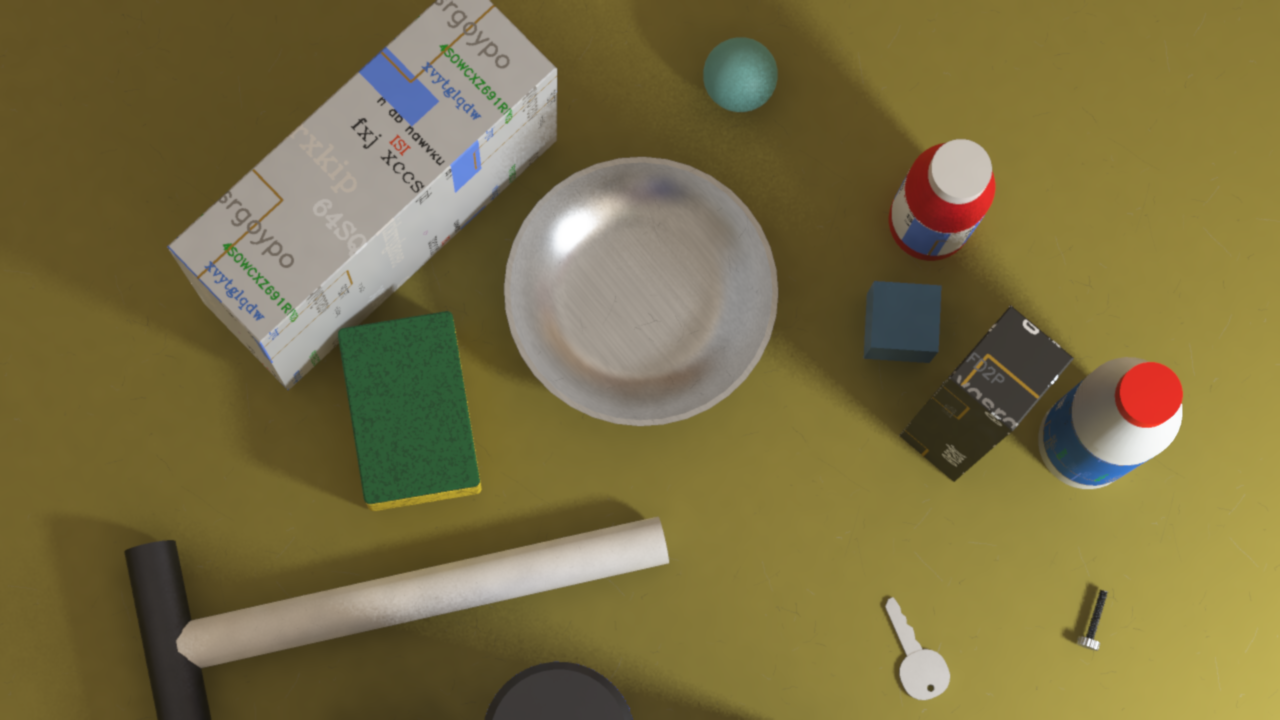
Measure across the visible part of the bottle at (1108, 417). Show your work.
Physical span ≈ 5.0 cm
Edges: (1083, 379), (1140, 464)
Span in pixels = √((1140 - 1083)² + (464 - 379)²) = 102 px
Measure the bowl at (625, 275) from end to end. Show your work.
Physical span ≈ 14.3 cm
Edges: (545, 195), (736, 387)
Span in pixels = √((736 - 545)² + (387 - 195)²) = 271 px
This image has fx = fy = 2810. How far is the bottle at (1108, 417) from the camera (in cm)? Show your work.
Distance = focal length × physical span / span in pixels = 2810 × 5.0 / 102 = 137.7 cm
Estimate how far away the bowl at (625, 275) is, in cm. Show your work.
Distance = focal length × physical span / span in pixels = 2810 × 14.3 / 271 = 148.3 cm
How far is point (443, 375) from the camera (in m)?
1.453
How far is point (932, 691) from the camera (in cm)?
146.9
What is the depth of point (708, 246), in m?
1.499
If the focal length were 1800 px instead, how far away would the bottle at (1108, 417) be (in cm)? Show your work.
Distance = focal length × physical span / span in pixels = 1800 × 5.0 / 102 = 88.2 cm
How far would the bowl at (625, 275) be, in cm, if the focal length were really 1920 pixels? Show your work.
Distance = focal length × physical span / span in pixels = 1920 × 14.3 / 271 = 101.3 cm
